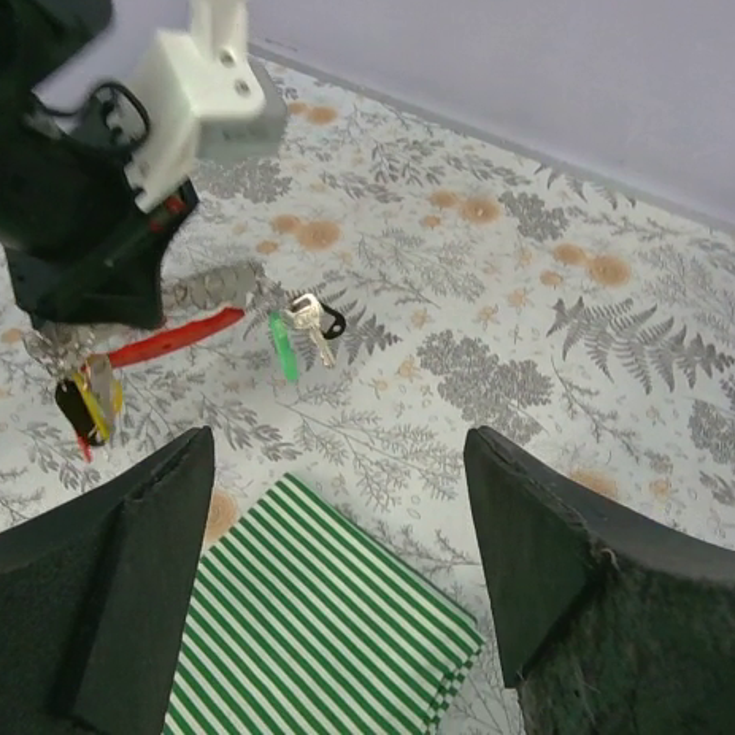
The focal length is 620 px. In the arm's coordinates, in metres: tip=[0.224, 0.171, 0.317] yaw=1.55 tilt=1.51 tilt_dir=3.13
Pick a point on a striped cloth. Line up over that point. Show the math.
Striped cloth: at (315, 632)
Where the gripper would land: (388, 674)
Gap right in the picture ~ -0.049 m
Gap up in the picture ~ 0.027 m
Picture right, in the arm's axes = (cos(yaw), sin(yaw)) = (cos(1.55), sin(1.55)) = (0.021, 1.000)
Picture up, in the arm's axes = (-sin(yaw), cos(yaw)) = (-1.000, 0.021)
Move = gap right * picture right + gap up * picture up = -0.049 * (0.021, 1.000) + 0.027 * (-1.000, 0.021) = (-0.028, -0.048) m
Goal = tip + move = (0.224, 0.171) + (-0.028, -0.048) = (0.196, 0.123) m
Distance to move = sqrt((-0.028)**2 + (-0.048)**2) = 0.056 m
Already lined up (within 0.02 m)? 0.056 >= 0.02, so no
